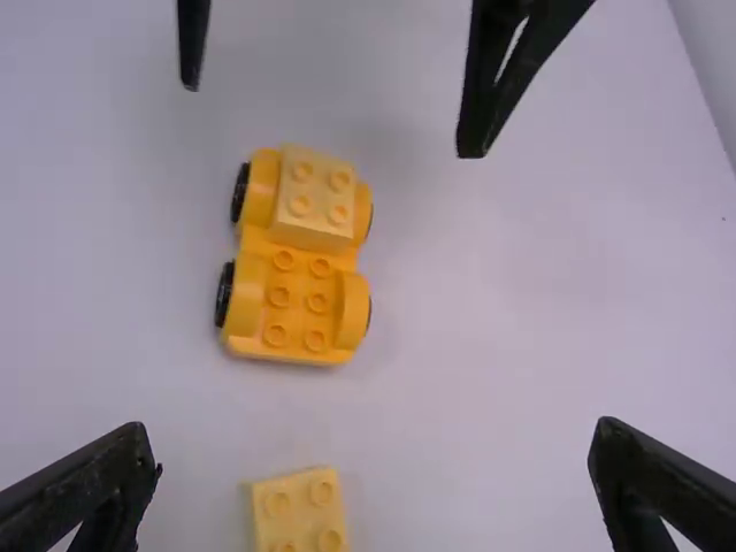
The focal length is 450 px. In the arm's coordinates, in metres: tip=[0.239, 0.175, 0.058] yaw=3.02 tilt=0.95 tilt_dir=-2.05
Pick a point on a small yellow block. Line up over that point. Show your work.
Small yellow block: pixel (297, 506)
Spot straight below the gripper: (264, 461)
Gap right in the picture: about 0.009 m
Gap up in the picture: about -0.015 m
Picture right, in the arm's axes = (cos(yaw), sin(yaw)) = (cos(3.02), sin(3.02)) = (-0.993, 0.121)
Picture up, in the arm's axes = (-sin(yaw), cos(yaw)) = (-0.121, -0.993)
Move = gap right * picture right + gap up * picture up = 0.009 * (-0.993, 0.121) + (-0.015) * (-0.121, -0.993) = (-0.007, 0.016) m
New position = tip + move = (0.239, 0.175) + (-0.007, 0.016) = (0.232, 0.191) m
Length of the move = sqrt((-0.007)^2 + 0.016^2) = 0.017 m
Already lined up (within 0.02 m)? 0.017 < 0.02, so yes
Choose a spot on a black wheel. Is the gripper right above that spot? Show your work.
Black wheel: pixel (228, 270)
Spot straight below the gripper: (264, 461)
Gap right in the picture: about -0.025 m
Gap up in the picture: about 0.067 m
Picture right, in the arm's axes = (cos(yaw), sin(yaw)) = (cos(3.02), sin(3.02)) = (-0.993, 0.121)
Picture up, in the arm's axes = (-sin(yaw), cos(yaw)) = (-0.121, -0.993)
Move = gap right * picture right + gap up * picture up = -0.025 * (-0.993, 0.121) + 0.067 * (-0.121, -0.993) = (0.017, -0.070) m
New position = tip + move = (0.239, 0.175) + (0.017, -0.070) = (0.256, 0.105) m
Length of the move = sqrt(0.017^2 + (-0.070)^2) = 0.072 m
Lined up (within 0.02 m)? 0.072 >= 0.02, so no
